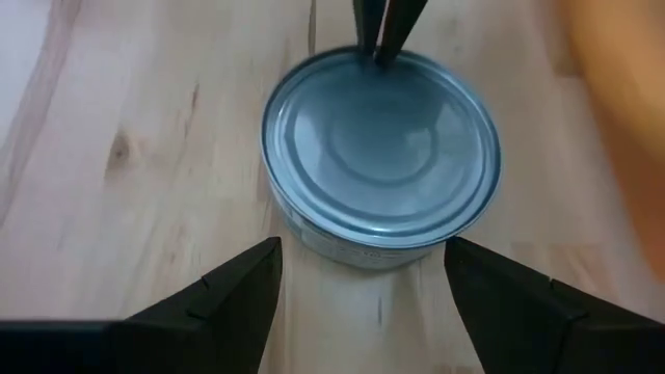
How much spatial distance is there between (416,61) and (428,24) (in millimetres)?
79

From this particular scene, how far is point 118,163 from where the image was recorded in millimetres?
144

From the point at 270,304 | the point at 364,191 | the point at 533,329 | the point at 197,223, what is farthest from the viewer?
the point at 197,223

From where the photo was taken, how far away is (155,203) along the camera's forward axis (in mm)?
140

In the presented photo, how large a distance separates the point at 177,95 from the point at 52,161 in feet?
0.193

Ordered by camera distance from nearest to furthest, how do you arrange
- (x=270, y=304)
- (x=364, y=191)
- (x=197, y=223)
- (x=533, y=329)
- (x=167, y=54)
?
1. (x=533, y=329)
2. (x=270, y=304)
3. (x=364, y=191)
4. (x=197, y=223)
5. (x=167, y=54)

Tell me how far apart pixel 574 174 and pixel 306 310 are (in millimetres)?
144

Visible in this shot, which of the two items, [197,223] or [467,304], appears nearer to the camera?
[467,304]

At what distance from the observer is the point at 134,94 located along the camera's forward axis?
6.18 inches

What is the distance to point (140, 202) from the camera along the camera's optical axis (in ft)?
0.456

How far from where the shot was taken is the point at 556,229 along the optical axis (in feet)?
0.501

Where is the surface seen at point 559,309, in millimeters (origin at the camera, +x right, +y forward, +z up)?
(41, 61, -22)

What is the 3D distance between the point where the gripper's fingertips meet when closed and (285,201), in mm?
31

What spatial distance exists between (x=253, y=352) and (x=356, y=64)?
104 millimetres

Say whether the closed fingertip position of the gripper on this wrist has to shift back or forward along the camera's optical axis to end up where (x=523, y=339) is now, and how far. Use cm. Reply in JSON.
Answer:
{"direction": "back", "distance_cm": 4.0}

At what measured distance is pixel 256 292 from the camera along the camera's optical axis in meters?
0.080

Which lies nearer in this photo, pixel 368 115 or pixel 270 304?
pixel 270 304

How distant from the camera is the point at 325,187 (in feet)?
0.368

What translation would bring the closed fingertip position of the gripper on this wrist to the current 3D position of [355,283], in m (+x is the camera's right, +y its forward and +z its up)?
(-0.002, 0.026, -0.018)

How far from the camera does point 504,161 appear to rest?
0.163 m

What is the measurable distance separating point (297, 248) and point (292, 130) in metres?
0.049

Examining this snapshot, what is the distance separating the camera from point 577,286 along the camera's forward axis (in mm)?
144

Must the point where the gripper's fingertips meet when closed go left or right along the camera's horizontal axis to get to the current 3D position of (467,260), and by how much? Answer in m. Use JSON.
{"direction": "right", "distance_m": 0.026}

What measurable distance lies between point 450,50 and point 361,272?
13.2 cm

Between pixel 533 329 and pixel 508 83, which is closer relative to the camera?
pixel 533 329

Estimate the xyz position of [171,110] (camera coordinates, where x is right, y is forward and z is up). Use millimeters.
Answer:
(-76, 156, 37)

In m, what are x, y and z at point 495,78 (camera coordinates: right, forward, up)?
(0.087, 0.182, 0.061)
